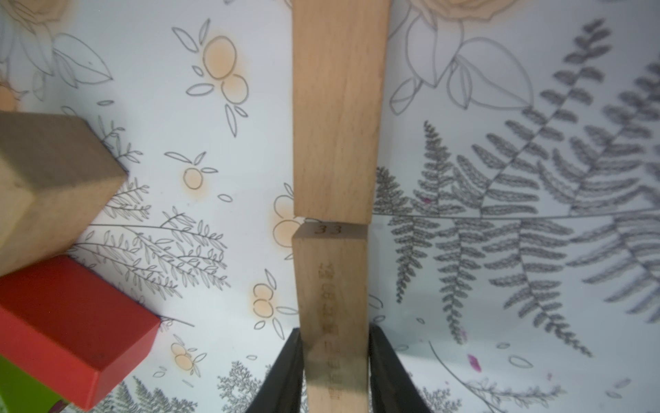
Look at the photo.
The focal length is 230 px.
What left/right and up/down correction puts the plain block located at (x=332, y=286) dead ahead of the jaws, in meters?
Left by 0.001 m, then up by 0.031 m
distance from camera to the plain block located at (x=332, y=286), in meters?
About 0.078 m
